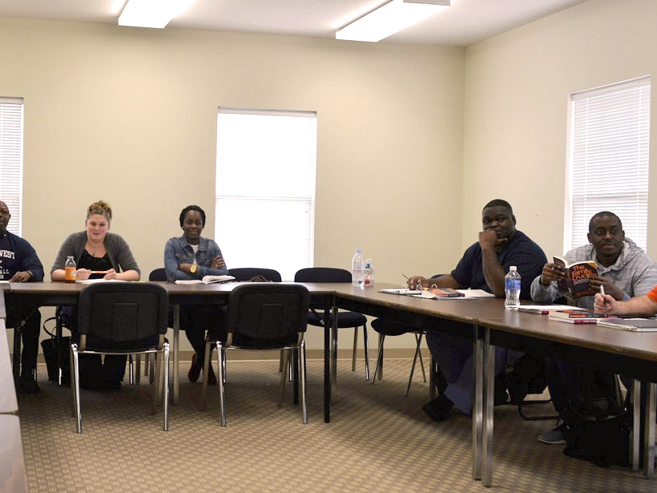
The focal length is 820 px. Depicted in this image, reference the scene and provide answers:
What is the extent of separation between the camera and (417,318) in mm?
3930

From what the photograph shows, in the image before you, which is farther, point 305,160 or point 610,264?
point 305,160

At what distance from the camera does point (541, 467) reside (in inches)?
148

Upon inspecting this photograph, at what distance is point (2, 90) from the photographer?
21.3 ft

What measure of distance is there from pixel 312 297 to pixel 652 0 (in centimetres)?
287

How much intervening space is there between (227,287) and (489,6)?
9.40 ft

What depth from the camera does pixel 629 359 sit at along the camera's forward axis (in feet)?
8.20

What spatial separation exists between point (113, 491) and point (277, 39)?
4633 mm

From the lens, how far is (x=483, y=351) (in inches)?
132

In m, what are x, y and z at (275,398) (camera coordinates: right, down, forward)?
(-0.35, 1.00, 5.40)

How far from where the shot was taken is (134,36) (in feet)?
22.1

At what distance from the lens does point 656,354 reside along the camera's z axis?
2.27m

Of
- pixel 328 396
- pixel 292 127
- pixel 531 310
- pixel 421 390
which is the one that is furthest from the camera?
pixel 292 127

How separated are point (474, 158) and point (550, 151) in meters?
1.18

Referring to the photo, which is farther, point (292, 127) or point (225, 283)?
point (292, 127)

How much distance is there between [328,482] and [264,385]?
7.95 ft

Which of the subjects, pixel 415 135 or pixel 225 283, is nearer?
pixel 225 283

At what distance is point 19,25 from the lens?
650 centimetres

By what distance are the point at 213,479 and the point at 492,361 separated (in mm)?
1290

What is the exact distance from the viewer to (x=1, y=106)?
21.6 feet

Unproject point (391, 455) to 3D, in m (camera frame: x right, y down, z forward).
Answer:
(0.31, 1.01, 3.98)

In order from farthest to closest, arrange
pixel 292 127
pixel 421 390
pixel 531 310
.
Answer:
pixel 292 127, pixel 421 390, pixel 531 310

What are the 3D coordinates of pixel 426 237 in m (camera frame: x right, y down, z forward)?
(0.89, -0.08, 7.45)
